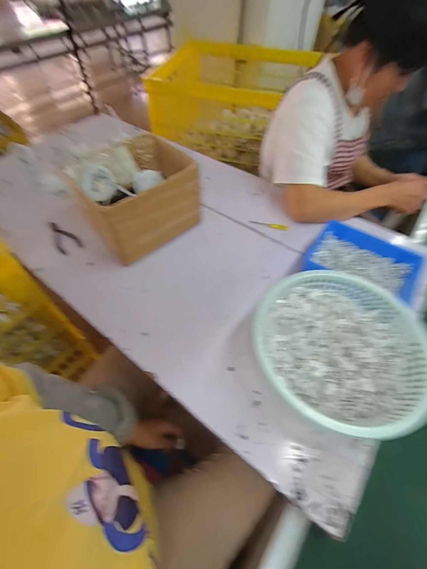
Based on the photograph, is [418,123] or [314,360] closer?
[314,360]

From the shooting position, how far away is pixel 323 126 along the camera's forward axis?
608mm

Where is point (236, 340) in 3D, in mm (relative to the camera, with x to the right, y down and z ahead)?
(42, 101, 468)

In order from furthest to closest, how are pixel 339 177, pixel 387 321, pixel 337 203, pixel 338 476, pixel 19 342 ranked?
1. pixel 339 177
2. pixel 19 342
3. pixel 337 203
4. pixel 387 321
5. pixel 338 476

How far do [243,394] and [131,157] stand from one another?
0.55 metres

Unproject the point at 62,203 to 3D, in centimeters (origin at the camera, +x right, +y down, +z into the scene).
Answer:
(-42.6, -23.0, 72.8)

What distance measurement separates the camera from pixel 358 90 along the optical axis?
0.62m

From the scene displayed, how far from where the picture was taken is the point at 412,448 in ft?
2.92

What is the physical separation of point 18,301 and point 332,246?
74.3 cm

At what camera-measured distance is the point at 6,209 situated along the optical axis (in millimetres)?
726

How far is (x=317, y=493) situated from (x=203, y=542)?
223 millimetres

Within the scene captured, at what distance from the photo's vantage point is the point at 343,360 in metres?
0.42

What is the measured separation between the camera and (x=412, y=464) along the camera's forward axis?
0.86 metres

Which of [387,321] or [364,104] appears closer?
[387,321]

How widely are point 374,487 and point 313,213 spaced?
3.057ft

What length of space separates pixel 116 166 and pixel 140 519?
25.06 inches

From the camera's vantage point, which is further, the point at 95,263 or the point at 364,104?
the point at 364,104

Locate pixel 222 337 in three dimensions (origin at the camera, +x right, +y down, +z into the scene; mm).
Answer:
(17, 98, 475)

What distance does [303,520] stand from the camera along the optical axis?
0.36m

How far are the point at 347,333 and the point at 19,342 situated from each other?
0.79m

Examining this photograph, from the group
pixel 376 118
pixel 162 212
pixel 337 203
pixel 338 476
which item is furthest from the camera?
pixel 376 118

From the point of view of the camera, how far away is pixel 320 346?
431mm

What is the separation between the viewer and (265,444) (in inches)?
14.91
